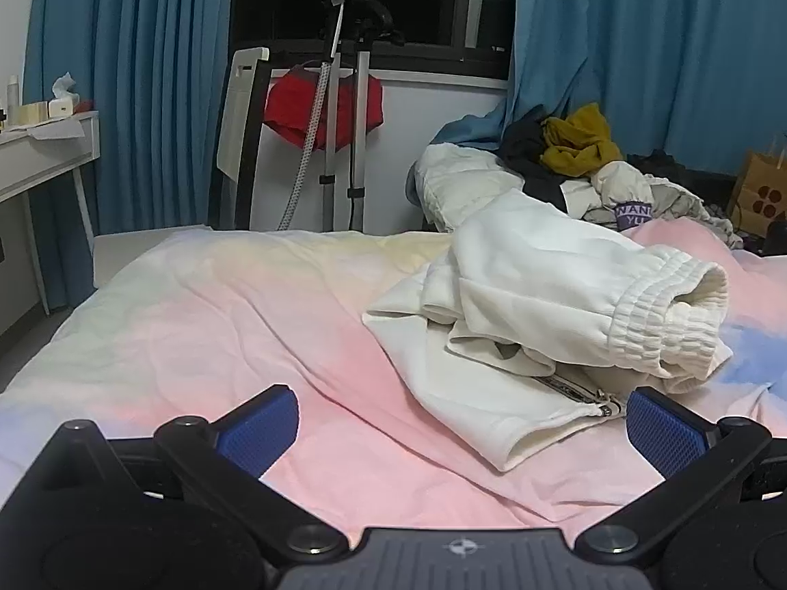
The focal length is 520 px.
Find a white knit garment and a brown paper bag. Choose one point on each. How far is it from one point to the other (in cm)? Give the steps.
White knit garment: at (531, 287), depth ≈ 45.7 cm
Brown paper bag: at (774, 189), depth ≈ 174.0 cm
Gap across the image ≈ 121.9 cm
Depth gap = 174.0 - 45.7 = 128.3 cm
Distance = √(gap across the image² + depth gap²) = √(121.9² + 128.3²) = 177.0 cm
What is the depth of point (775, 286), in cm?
73.2
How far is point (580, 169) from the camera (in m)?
1.439
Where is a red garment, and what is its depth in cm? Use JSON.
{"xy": [292, 93], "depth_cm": 151.1}
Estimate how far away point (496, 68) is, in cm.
183.9
